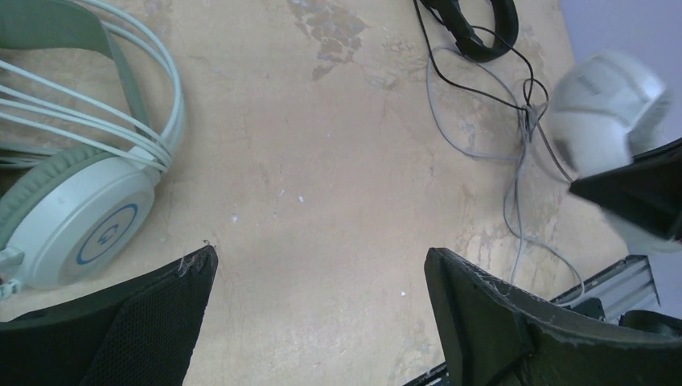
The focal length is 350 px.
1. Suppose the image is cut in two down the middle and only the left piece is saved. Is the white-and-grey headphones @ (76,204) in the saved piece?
yes
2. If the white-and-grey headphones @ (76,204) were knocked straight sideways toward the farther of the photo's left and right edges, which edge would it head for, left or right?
right
